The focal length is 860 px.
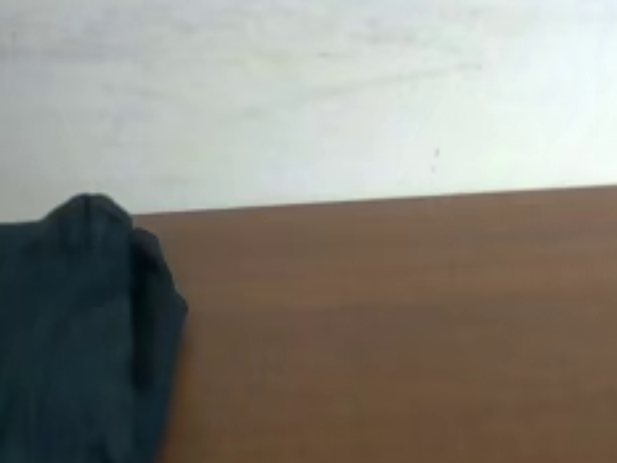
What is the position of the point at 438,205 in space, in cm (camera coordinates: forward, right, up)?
(61.5, 9.2, 1.8)

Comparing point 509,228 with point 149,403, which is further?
point 509,228

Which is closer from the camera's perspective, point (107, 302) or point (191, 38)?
point (107, 302)

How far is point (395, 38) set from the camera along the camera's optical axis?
58.5 centimetres

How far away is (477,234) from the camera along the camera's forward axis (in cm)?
57.2

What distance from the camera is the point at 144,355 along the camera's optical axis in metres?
0.419

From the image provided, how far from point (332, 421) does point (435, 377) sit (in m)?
0.062

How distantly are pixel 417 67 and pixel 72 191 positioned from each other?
0.254 m

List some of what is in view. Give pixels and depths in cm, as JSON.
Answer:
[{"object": "pale wall", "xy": [313, 1], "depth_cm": 57.1}]

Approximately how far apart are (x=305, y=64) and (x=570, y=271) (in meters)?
0.220

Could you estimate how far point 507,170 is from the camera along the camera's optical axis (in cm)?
63.1

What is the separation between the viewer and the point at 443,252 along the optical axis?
0.550 m

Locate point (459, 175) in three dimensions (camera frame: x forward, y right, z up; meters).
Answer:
(0.630, 0.110, 0.039)

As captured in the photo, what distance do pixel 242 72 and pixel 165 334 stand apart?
0.213m

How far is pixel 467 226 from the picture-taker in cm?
58.6

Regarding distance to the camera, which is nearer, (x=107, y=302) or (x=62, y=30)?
(x=107, y=302)

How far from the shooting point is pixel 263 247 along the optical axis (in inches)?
22.38

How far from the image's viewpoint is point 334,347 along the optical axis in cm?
45.4
